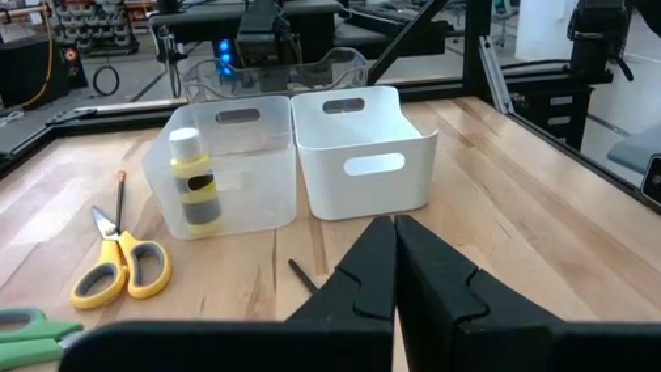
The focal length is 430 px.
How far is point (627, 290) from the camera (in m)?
0.315
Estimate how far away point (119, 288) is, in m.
0.341
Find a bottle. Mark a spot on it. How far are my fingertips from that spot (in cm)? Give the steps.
Where the fingertips would meet: at (395, 232), depth ≈ 11.0 cm
Bottle: at (190, 160), depth ≈ 37.4 cm
Ahead = object depth − fingertip depth = 37.4 − 11.0 = 26.4 cm
Right of the fingertips ≈ -15.7 cm
Down from the fingertips ≈ -1.7 cm
Straight-line distance = √(ahead² + right² + down²) = √(26.4² + (-15.7)² + (-1.7)²) = 30.8 cm
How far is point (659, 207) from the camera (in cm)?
39.8
